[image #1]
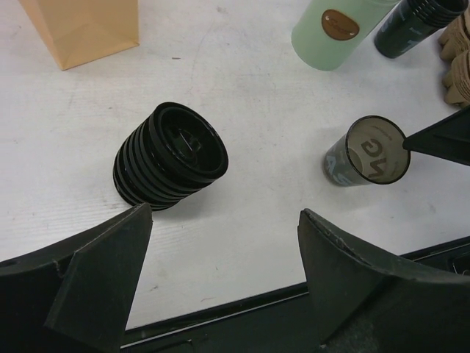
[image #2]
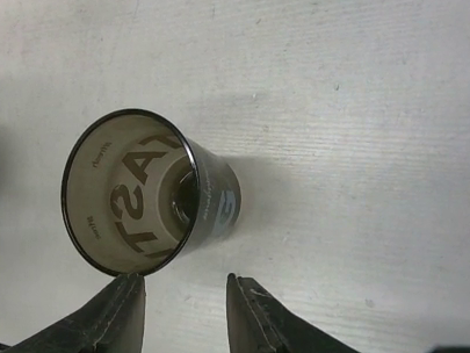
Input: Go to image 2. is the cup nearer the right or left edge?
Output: left
